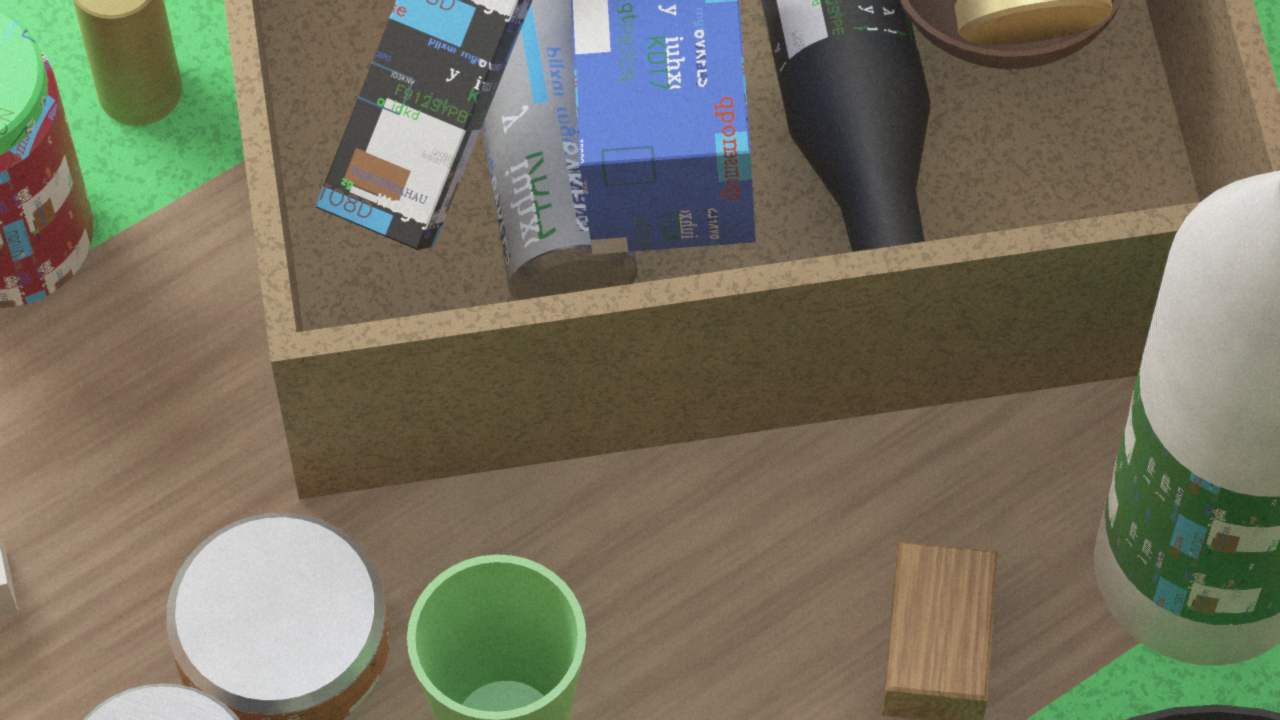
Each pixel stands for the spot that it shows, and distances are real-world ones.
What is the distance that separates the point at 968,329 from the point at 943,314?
0.02 m

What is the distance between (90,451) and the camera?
1.48m

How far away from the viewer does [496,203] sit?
4.880 feet

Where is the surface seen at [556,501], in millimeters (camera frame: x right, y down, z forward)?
(-34, 57, 1463)

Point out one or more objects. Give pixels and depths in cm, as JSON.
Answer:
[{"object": "bottle", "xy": [856, 108], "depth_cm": 148.0}, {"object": "block", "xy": [940, 633], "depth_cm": 140.5}]

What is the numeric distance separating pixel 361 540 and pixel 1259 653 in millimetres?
359

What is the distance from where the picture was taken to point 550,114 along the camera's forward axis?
4.862ft

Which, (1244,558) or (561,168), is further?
(561,168)

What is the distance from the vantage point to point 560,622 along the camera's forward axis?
136.0 cm

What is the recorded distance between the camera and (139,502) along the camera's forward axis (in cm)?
146.4

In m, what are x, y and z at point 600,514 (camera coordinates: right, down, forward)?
(-0.016, 0.062, 1.461)

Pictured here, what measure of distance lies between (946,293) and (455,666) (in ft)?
0.78

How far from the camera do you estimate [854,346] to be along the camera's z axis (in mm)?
1424

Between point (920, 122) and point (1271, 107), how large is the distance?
15.5 centimetres

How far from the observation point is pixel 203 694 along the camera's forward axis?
1.30 meters

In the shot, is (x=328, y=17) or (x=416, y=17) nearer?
(x=416, y=17)

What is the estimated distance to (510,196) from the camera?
58.08 inches

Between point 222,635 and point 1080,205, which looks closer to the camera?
point 222,635
